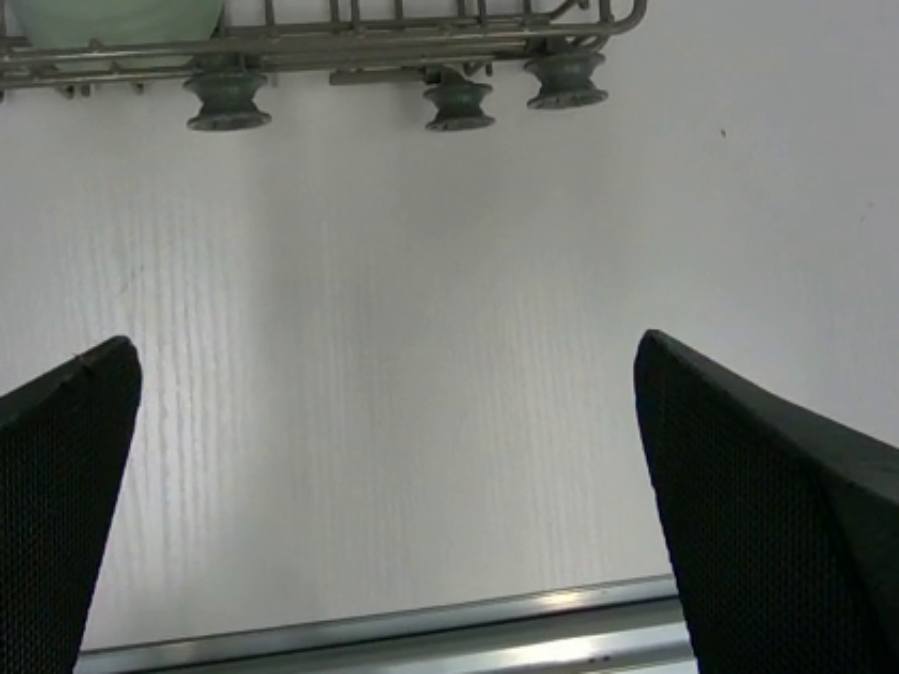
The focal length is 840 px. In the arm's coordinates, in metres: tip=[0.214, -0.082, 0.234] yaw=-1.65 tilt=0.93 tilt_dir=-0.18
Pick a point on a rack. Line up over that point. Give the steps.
Rack: pixel (407, 13)
Where the gripper would land: (320, 315)
Gap right in the image ≈ 0.038 m
Gap up in the image ≈ 0.134 m
Image right, in the arm's axes = (cos(yaw), sin(yaw)) = (cos(-1.65), sin(-1.65)) = (-0.079, -0.997)
Image up, in the arm's axes = (-sin(yaw), cos(yaw)) = (0.997, -0.079)
Move = gap right × image right + gap up × image up = 0.038 × (-0.079, -0.997) + 0.134 × (0.997, -0.079) = (0.131, -0.048) m
Goal = tip + move = (0.214, -0.082) + (0.131, -0.048) = (0.345, -0.130) m
Distance to move = √(0.131² + (-0.048)²) = 0.140 m
Already lined up (within 0.02 m)? 0.140 ≥ 0.02, so no
